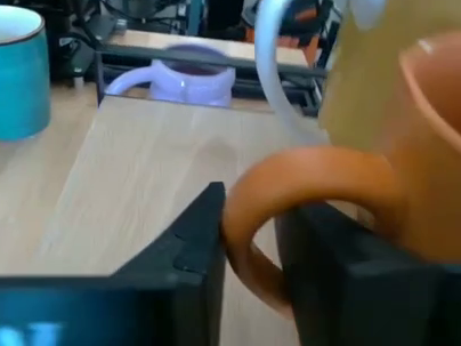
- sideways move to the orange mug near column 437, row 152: 0.03 m to the right
